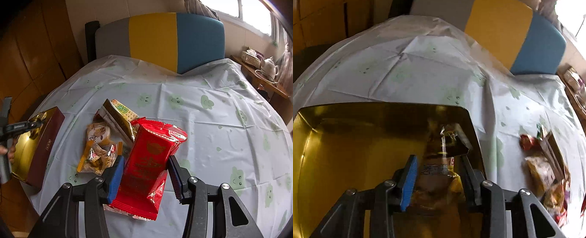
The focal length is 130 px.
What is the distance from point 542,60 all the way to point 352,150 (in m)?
1.07

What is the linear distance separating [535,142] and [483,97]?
0.500ft

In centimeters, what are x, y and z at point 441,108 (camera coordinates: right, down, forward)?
(0.2, -1.4, 16.9)

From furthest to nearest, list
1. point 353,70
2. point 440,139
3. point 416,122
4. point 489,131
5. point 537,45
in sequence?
point 537,45 → point 353,70 → point 489,131 → point 416,122 → point 440,139

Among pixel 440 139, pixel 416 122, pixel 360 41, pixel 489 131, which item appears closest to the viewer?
pixel 440 139

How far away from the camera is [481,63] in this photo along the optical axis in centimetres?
64.8

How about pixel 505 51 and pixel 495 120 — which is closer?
pixel 495 120

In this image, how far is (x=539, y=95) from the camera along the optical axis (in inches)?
24.92

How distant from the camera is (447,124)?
17.8cm

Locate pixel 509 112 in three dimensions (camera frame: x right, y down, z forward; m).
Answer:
(0.161, -0.017, 0.273)

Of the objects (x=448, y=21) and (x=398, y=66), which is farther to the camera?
(x=448, y=21)

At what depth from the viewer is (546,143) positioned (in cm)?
20.5

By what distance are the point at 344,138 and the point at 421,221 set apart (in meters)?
0.16

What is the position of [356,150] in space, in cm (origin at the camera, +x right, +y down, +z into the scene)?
(-11.9, 4.5, 15.9)

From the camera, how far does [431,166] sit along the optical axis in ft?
0.44

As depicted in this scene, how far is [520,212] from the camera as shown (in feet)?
0.15

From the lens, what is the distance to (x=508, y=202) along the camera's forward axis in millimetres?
59

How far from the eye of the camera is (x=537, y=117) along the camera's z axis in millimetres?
303

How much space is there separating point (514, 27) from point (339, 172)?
0.98m

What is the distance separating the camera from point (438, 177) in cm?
12.5

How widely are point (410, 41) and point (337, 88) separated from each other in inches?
9.73

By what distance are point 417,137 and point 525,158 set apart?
212 mm

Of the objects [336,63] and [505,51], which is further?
[505,51]
